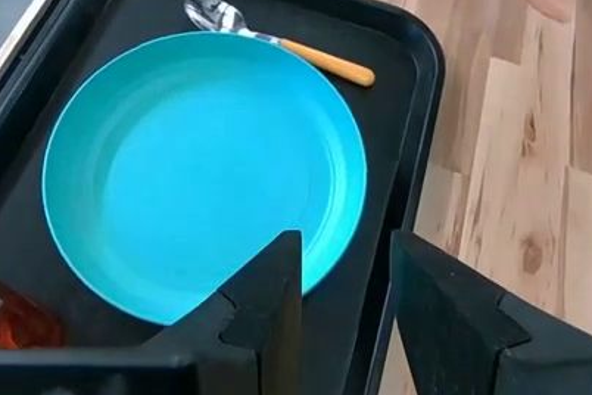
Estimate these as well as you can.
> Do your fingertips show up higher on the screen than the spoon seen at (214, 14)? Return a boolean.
False
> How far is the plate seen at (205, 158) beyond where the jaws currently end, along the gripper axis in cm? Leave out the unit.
30
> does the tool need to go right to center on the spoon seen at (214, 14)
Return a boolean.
False
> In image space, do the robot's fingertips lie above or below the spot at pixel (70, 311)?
Above
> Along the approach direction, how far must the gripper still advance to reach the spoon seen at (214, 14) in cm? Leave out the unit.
39
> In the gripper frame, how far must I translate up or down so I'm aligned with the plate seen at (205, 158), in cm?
down by 8
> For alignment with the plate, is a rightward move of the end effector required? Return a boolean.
False
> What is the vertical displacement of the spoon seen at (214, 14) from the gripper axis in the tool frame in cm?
up by 4
